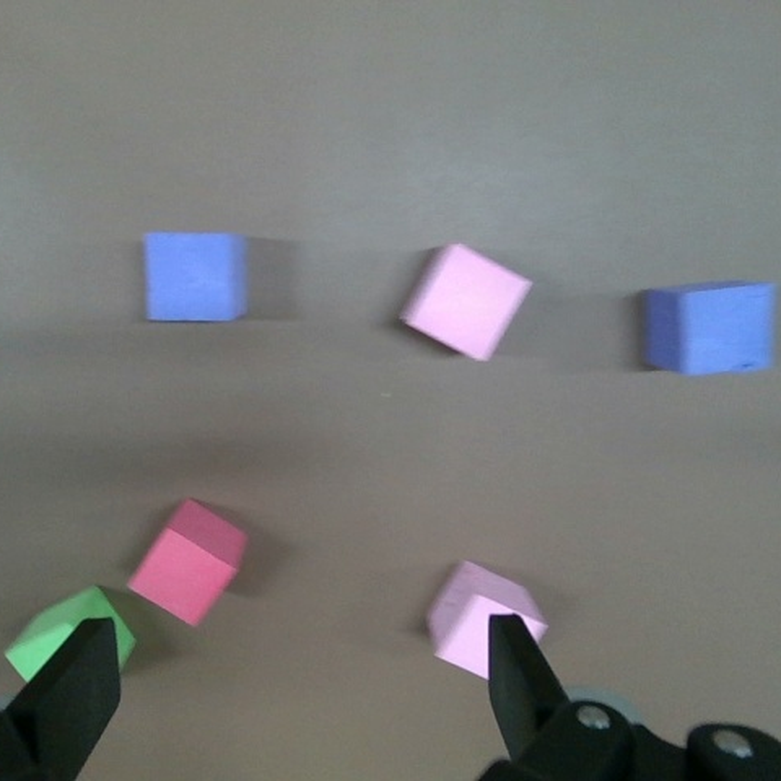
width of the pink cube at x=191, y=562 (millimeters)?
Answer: Around 62 mm.
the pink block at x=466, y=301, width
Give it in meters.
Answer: Around 0.066 m.
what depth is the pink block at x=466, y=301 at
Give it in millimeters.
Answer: Around 430 mm.
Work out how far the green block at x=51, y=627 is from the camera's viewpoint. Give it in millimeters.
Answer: Around 495 mm.
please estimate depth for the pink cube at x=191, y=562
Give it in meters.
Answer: Around 0.470 m.
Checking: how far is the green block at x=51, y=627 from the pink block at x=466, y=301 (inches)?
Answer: Around 16.0 in.
